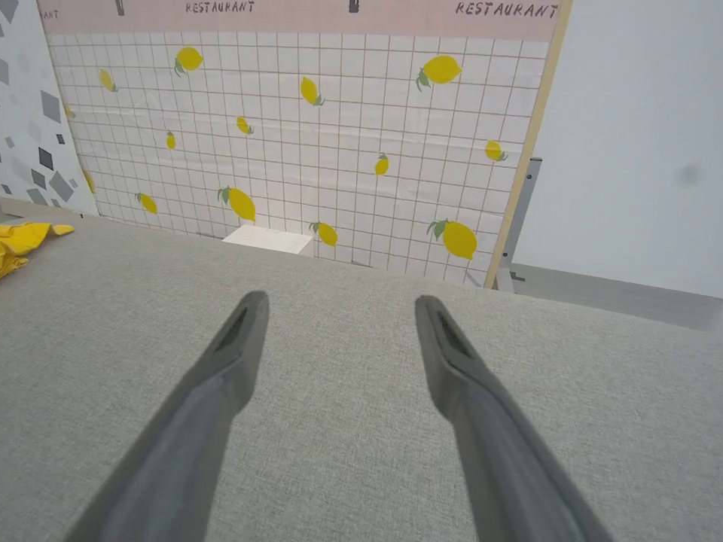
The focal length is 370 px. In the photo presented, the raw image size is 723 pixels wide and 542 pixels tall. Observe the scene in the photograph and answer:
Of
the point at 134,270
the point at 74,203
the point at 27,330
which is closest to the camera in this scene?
the point at 27,330

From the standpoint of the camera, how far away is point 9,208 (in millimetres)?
1270

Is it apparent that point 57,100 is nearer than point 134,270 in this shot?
No

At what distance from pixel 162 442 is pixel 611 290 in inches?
46.79

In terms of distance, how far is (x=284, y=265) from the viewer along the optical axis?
0.43m

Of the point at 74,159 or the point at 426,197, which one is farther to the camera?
the point at 74,159

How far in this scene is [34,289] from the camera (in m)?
0.34

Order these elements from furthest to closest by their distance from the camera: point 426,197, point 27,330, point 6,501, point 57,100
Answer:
point 57,100, point 426,197, point 27,330, point 6,501

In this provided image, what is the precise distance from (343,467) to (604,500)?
0.15 m

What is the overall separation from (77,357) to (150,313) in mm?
68

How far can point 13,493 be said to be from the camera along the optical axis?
185 mm

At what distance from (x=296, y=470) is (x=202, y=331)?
15.1 centimetres

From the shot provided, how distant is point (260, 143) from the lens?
895 millimetres

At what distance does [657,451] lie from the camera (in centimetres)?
25.4

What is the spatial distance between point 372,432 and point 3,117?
153.4cm

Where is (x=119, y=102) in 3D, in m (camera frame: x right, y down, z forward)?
(-0.651, -0.456, 0.932)

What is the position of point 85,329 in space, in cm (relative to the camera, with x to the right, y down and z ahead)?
(-23.8, 5.1, 29.7)

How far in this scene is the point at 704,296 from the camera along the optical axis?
97.5 cm

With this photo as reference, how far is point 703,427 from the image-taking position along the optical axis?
278 millimetres

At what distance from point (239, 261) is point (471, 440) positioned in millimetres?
392

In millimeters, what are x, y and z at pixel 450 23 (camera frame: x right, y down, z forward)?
(165, -458, 692)

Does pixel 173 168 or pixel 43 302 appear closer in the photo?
pixel 43 302

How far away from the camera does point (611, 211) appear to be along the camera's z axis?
0.93 metres
